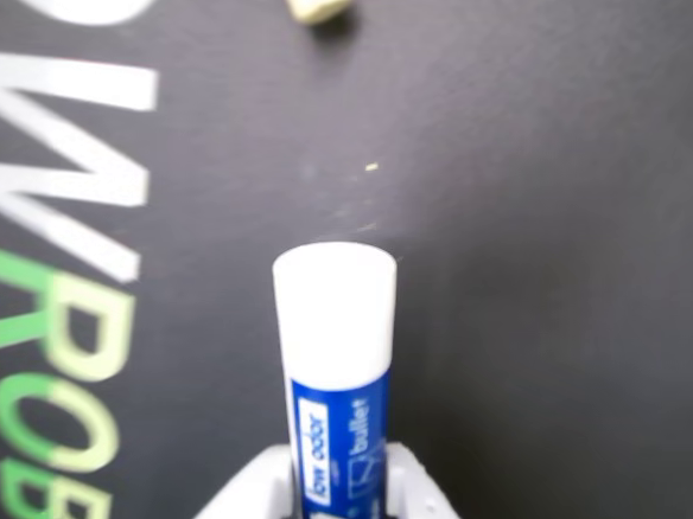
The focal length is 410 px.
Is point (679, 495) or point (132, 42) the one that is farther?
point (679, 495)

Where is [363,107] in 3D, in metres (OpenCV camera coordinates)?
(0.003, -0.029, 0.081)

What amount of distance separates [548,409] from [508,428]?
12 millimetres

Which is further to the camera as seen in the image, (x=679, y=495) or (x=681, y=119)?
(x=679, y=495)

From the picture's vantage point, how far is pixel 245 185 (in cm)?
8.9

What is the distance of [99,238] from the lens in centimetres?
9.7

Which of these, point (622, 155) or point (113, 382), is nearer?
point (622, 155)

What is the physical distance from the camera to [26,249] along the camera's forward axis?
10.0 cm

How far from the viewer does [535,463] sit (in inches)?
4.44

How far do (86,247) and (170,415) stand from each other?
52 mm

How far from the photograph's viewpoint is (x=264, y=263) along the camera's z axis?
96 mm

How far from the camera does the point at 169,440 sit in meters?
0.122

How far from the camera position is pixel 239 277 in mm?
98

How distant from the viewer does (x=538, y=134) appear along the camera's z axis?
3.15 inches

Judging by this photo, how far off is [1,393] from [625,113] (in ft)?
0.567

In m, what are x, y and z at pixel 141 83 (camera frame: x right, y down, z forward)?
(-0.040, -0.034, 0.082)

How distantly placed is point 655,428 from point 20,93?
0.551ft

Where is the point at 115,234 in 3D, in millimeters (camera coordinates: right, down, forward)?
(-53, -6, 96)

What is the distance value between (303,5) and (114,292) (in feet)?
0.258

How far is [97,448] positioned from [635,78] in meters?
0.165

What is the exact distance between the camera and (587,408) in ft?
0.342
